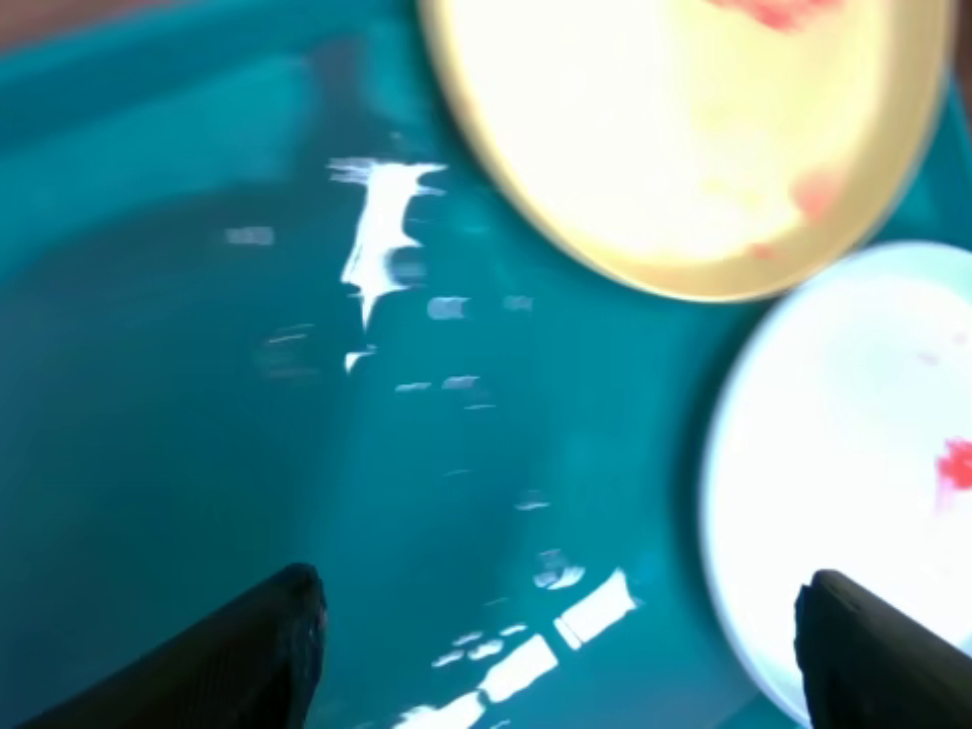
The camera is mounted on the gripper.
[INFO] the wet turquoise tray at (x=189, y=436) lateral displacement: 10.3 centimeters to the left
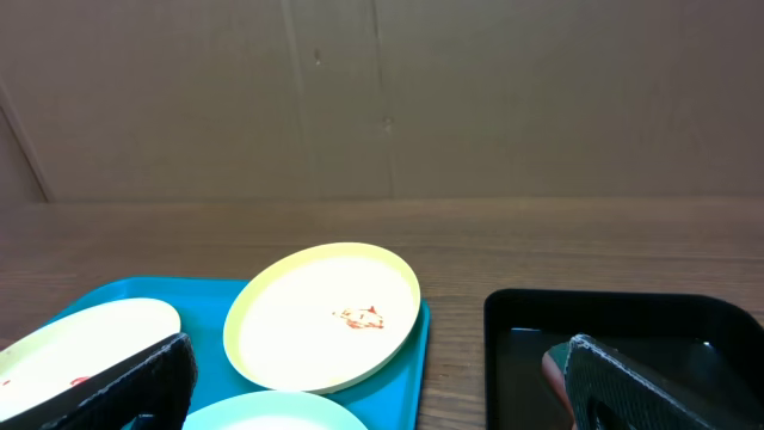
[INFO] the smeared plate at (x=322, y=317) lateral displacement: 5.6 centimeters to the left
